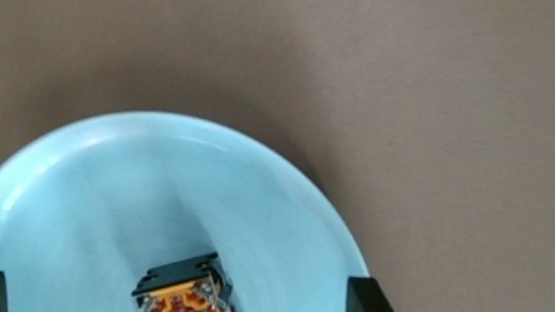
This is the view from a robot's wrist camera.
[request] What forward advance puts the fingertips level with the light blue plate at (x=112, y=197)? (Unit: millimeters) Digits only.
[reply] 83
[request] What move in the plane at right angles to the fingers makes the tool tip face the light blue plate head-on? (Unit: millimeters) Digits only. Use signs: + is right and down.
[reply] (-34, 0)
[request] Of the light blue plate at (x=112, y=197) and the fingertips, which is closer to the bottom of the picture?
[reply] the fingertips
